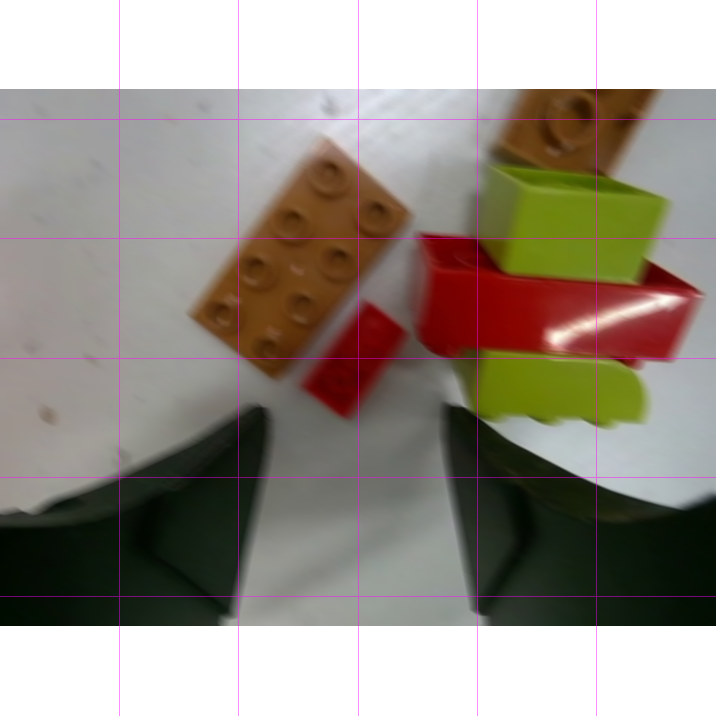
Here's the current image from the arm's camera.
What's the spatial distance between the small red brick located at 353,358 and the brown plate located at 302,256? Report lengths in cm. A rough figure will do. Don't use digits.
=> three centimetres
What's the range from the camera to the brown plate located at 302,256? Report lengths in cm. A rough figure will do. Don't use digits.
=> thirteen centimetres
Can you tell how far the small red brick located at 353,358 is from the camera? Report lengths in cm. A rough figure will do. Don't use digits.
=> fourteen centimetres
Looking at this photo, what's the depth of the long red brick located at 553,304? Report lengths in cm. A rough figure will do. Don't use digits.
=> eleven centimetres
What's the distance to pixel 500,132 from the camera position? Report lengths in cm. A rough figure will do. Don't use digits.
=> thirteen centimetres
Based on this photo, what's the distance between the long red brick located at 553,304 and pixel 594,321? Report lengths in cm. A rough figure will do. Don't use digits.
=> one centimetre
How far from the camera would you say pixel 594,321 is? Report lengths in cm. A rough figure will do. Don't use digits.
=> eleven centimetres
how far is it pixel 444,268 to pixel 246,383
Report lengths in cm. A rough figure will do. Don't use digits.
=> eight centimetres
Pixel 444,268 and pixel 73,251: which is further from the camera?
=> pixel 73,251
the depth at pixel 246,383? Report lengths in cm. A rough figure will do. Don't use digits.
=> fifteen centimetres
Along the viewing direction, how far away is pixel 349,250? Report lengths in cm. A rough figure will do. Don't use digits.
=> thirteen centimetres
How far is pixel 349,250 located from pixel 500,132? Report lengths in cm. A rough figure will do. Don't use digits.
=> five centimetres
